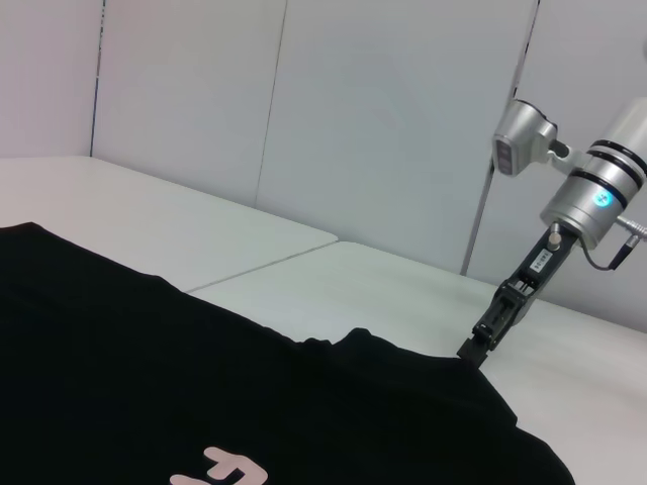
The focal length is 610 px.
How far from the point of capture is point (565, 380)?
62.6 centimetres

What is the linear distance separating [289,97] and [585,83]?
445 mm

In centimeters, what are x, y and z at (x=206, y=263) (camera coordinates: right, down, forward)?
(-13.6, 2.1, 76.3)

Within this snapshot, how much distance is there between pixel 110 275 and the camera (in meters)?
0.653

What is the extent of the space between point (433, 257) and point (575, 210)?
0.401 meters

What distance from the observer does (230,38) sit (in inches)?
41.04

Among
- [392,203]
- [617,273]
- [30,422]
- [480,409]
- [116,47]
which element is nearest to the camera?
[30,422]

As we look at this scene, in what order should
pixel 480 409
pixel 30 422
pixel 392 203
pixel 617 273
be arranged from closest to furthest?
1. pixel 30 422
2. pixel 480 409
3. pixel 617 273
4. pixel 392 203

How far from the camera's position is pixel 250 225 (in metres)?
0.967

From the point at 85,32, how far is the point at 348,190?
1.870ft

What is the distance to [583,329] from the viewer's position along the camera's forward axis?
2.582ft

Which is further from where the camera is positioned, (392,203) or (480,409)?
(392,203)

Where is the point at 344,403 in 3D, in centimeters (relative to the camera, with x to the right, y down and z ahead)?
(2.2, 12.4, 48.6)

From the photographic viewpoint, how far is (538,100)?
0.858m

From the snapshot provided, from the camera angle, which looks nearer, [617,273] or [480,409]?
[480,409]

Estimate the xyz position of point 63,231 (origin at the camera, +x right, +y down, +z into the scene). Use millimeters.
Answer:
(-313, -18, 769)

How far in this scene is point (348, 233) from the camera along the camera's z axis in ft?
3.331

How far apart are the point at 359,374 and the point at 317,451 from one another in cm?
10.7

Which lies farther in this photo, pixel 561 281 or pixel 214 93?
pixel 214 93

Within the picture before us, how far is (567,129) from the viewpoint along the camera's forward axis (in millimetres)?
847

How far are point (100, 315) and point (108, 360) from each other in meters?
0.080

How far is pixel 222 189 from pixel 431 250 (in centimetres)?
39.4

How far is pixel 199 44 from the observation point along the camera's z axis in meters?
1.071
